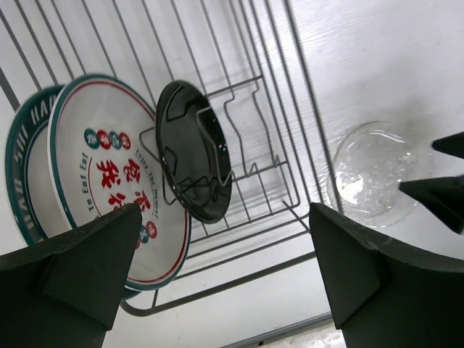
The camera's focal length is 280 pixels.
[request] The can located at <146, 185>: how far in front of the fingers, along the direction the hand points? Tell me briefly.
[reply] I don't see a can.
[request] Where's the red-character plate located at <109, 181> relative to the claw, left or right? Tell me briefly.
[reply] The answer is left.
